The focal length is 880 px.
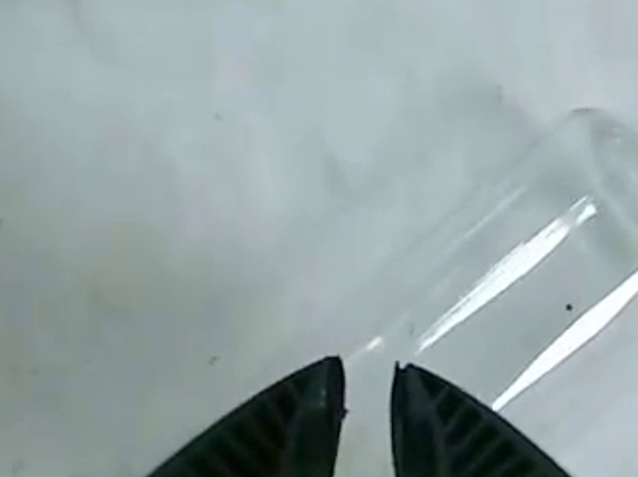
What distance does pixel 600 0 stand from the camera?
0.676ft

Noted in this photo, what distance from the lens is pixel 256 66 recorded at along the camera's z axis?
20.4cm

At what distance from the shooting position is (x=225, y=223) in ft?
0.658

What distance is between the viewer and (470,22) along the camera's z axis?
20.5cm
